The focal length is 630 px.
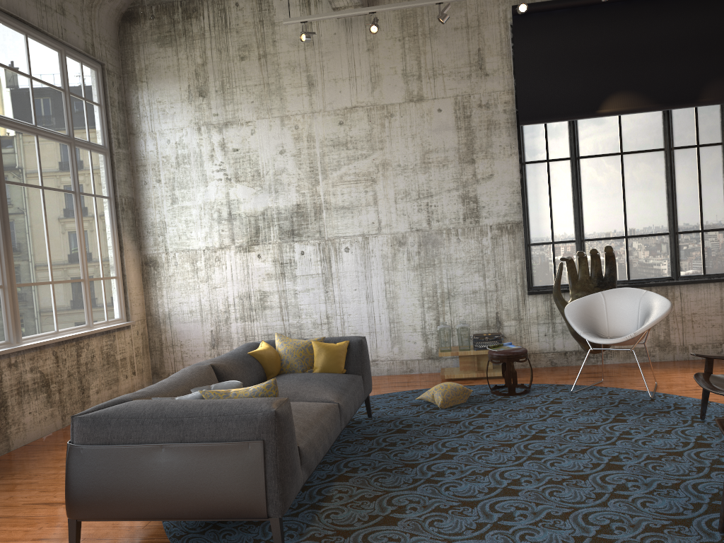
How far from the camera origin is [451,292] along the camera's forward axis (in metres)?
8.09

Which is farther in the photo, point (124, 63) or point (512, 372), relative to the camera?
point (124, 63)

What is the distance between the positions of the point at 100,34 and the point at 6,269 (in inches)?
144

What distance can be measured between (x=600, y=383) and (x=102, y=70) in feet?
23.8

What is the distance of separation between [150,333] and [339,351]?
408 cm

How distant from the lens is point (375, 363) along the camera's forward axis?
27.2 ft

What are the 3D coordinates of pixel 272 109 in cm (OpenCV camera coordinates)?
(-118, -240, 827)

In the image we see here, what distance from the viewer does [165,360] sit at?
343 inches

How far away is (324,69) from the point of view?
8.14 metres

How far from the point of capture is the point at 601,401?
19.9ft

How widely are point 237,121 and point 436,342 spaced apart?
3.95 m

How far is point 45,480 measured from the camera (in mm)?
5008

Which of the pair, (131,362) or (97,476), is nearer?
(97,476)

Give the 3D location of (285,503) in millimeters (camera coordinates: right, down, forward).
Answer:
(-405, 1115, 3306)

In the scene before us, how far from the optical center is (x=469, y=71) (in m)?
7.88

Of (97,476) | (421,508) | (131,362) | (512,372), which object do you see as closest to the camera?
(97,476)

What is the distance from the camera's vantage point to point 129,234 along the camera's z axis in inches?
332

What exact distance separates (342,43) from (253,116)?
1495mm

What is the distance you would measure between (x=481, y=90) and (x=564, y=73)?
1021 millimetres

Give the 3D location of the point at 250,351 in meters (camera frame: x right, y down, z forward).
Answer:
(-1.00, 0.54, 5.61)

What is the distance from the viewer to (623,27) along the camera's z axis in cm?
755

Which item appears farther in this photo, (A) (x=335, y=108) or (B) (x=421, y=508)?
(A) (x=335, y=108)

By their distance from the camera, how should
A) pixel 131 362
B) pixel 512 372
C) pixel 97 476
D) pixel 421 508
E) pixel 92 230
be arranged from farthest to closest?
pixel 131 362 > pixel 92 230 > pixel 512 372 > pixel 421 508 > pixel 97 476
